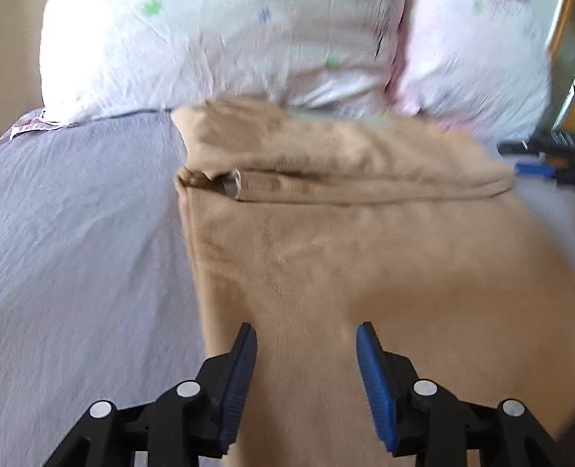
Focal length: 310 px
Depth-wise, the surface at x=93, y=372 or the surface at x=483, y=340: which comes first?
surface at x=93, y=372

What's the depth of the surface at x=180, y=79 in this frame? Give it in meters. Digits only.
0.355

How far is the surface at x=255, y=461 from me, looking through this camera? Give it in meters. Digits only.
0.113

closer to camera: the surface at x=100, y=102 or the surface at x=171, y=314?
surface at x=171, y=314

what is distance between the surface at x=100, y=102 and the surface at x=249, y=40
Give it in meters. Digits only.
0.216

Guess how far the surface at x=249, y=40 is from the lens. Give it in meters. Digits only.
0.355

